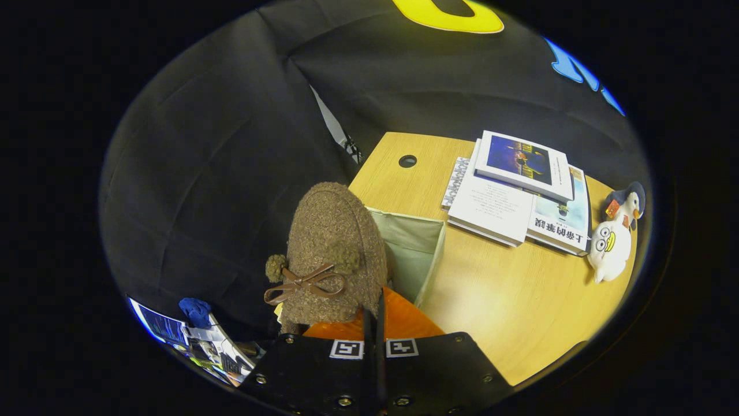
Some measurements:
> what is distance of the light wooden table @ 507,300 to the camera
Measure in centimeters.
Close to 28.2 centimeters.
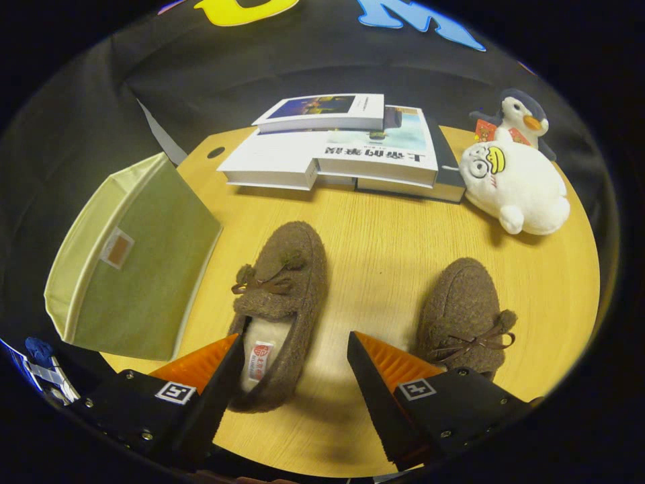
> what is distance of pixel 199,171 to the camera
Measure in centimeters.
Close to 49.0 centimeters.
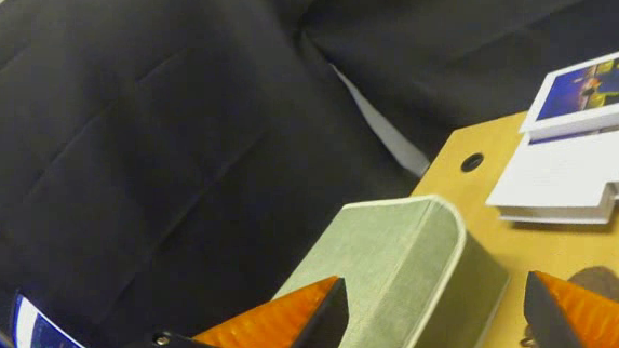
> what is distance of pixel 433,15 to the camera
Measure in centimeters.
Close to 69.3 centimeters.
